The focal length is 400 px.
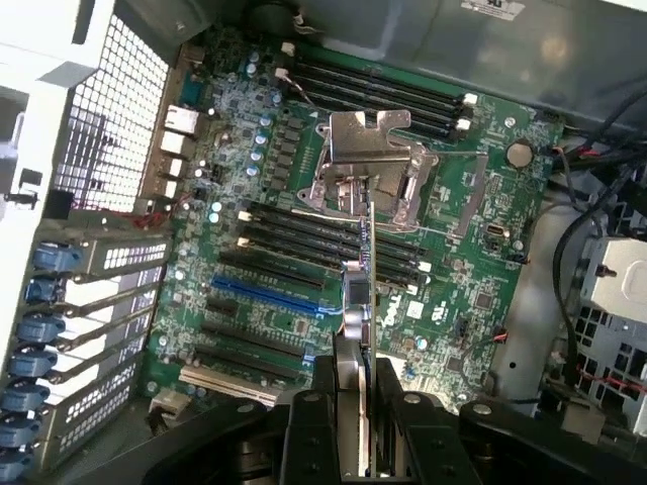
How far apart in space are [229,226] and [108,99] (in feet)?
0.431

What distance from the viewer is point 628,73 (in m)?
0.237

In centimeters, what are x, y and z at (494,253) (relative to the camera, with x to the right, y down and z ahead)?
(14.0, 0.5, 32.3)

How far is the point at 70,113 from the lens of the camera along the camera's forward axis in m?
0.188

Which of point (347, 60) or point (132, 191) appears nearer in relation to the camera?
point (132, 191)

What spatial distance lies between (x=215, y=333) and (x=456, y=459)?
0.281m

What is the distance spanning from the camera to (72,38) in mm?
192

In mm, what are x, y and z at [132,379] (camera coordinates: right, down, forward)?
(-159, 111, 330)

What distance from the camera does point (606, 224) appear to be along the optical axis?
1.050 feet

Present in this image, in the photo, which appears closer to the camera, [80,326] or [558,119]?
[80,326]

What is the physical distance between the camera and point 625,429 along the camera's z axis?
25.2 cm

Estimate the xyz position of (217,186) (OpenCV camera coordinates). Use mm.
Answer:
(-87, -50, 330)

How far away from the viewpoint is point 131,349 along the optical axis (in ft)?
1.025

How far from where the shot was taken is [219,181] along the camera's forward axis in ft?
1.080

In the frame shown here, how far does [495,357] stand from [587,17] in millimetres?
255

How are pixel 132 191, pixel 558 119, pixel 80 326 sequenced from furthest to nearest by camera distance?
pixel 558 119
pixel 132 191
pixel 80 326

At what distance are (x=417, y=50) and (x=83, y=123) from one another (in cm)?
22.4

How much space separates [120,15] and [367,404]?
23.1cm

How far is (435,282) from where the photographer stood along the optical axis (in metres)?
0.327

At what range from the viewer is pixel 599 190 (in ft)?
1.080

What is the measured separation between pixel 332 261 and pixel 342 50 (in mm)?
170

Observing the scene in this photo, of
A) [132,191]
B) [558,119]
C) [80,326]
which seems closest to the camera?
[80,326]

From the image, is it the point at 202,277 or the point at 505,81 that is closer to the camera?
the point at 505,81
